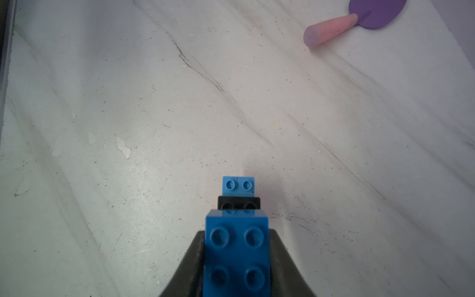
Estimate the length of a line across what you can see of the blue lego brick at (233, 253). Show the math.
Actual span: about 3.0 cm
Endpoints: (204, 253), (269, 253)
Span in the image = 269 - 204 = 65 px
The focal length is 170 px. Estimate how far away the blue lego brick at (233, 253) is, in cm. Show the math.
Distance = focal length * actual span / span in the image = 170 * 3.0 / 65 = 7.8 cm
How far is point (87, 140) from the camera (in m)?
0.233
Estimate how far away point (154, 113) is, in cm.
24.2
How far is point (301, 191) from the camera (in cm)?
21.8
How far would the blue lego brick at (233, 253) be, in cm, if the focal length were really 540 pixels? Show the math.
Distance = focal length * actual span / span in the image = 540 * 3.0 / 65 = 24.9 cm
